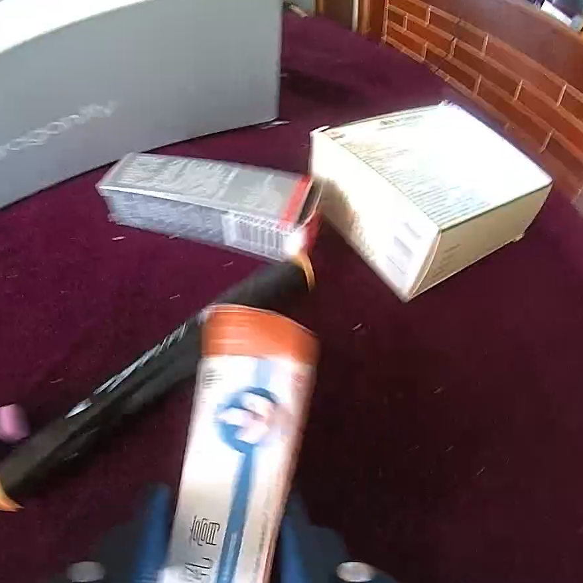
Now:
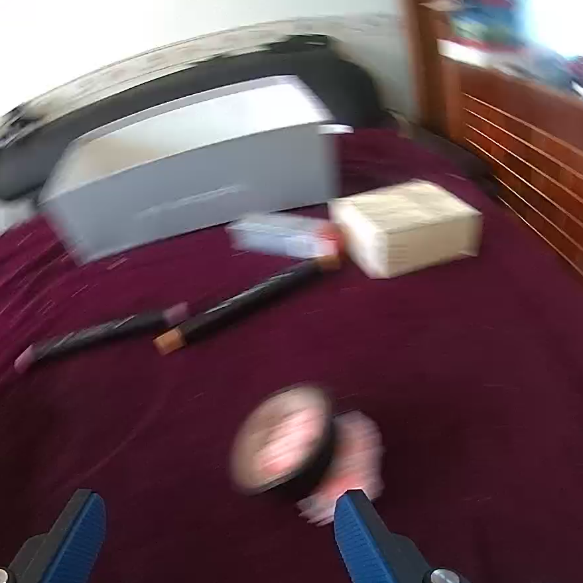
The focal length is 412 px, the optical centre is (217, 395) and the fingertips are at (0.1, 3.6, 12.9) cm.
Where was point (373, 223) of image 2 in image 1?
[407, 202]
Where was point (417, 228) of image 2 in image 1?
[477, 215]
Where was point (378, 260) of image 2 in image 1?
[403, 266]
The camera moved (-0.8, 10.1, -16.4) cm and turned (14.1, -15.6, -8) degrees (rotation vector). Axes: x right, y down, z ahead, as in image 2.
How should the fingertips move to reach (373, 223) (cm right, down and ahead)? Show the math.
Match in image 1: (407, 202)
Lens distortion: significant, but it mostly cancels in the depth
Corrected for the turn = (407, 202) rotated by (-14.1, 15.6, 8) degrees = (566, 330)
Shift in x = 566 - 373 = 193 px
Pixels from centre = 566 - 217 = 349 px
Depth = (focal length * move right - pixels from centre * move ahead) / shift = (412 * (-0.8) - 349 * (-16.4)) / 193 = (-329.6 - (-5723.6)) / 193 = 5394 / 193 = 27.9 cm
Right of the camera: about 12.0 cm
Down from the camera: about -13.2 cm
From the fingertips = (right, down, depth) - fingertips = (12.0, -13.2, 27.9) - (0.1, 3.6, 12.9) = (11.9, -16.8, 15.0) cm
Would the fingertips close on that exact spot? no
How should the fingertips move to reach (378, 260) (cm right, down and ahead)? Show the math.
Match in image 1: (403, 266)
Lens distortion: significant, but it mostly cancels in the depth
Corrected for the turn = (403, 266) rotated by (-14.1, 15.6, 8) degrees = (562, 397)
Shift in x = 562 - 378 = 184 px
Pixels from centre = 562 - 217 = 345 px
Depth = (focal length * move right - pixels from centre * move ahead) / shift = (412 * (-0.8) - 345 * (-16.4)) / 184 = (-329.6 - (-5658)) / 184 = 5328.4 / 184 = 29.0 cm
Right of the camera: about 12.5 cm
Down from the camera: about -10.4 cm
From the fingertips = (right, down, depth) - fingertips = (12.5, -10.4, 29.0) - (0.1, 3.6, 12.9) = (12.4, -14.0, 16.1) cm
Would the fingertips close on that exact spot? no
